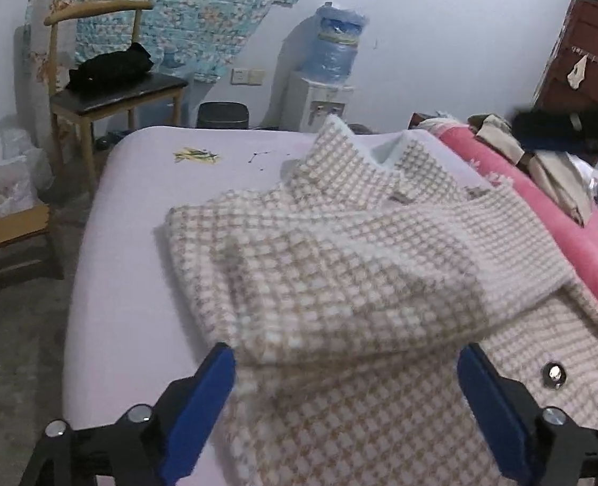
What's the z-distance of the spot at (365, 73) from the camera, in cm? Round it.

160

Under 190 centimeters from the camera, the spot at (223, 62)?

Yep

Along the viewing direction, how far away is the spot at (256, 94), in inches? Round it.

62

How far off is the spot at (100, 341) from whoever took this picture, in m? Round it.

0.19

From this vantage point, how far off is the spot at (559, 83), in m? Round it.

1.83

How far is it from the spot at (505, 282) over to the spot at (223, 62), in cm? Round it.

154

